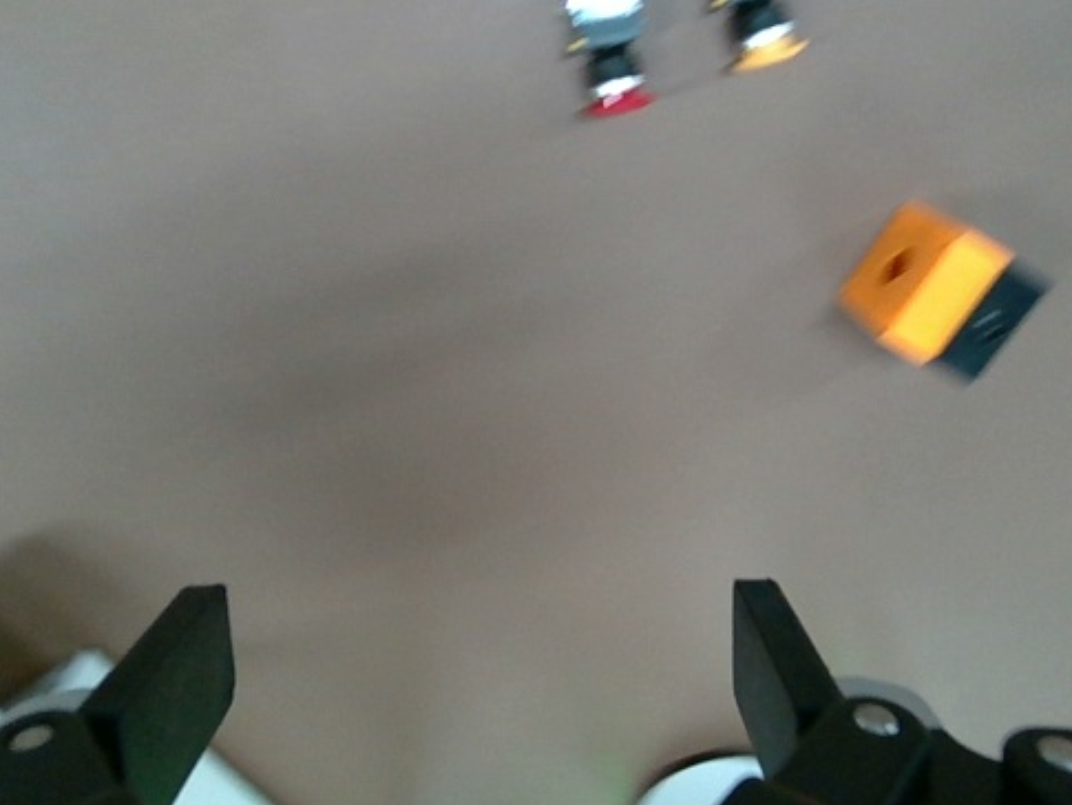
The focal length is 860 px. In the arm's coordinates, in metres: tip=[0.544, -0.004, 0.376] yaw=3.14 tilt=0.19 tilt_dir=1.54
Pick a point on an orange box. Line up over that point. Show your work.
Orange box: at (927, 286)
Going straight down, the gripper lands at: (516, 196)
Error right in the picture ≈ 0.229 m
Error up in the picture ≈ -0.041 m
Picture right, in the arm's axes = (cos(yaw), sin(yaw)) = (cos(3.14), sin(3.14)) = (-1.000, 0.002)
Picture up, in the arm's axes = (-sin(yaw), cos(yaw)) = (-0.002, -1.000)
Move = error right × picture right + error up × picture up = 0.229 × (-1.000, 0.002) + (-0.041) × (-0.002, -1.000) = (-0.229, 0.041) m
New position = tip + move = (0.544, -0.004) + (-0.229, 0.041) = (0.315, 0.037) m
Length of the move = √((-0.229)² + 0.041²) = 0.233 m
Lined up to begin with (within 0.02 m)? 0.233 ≥ 0.02, so no
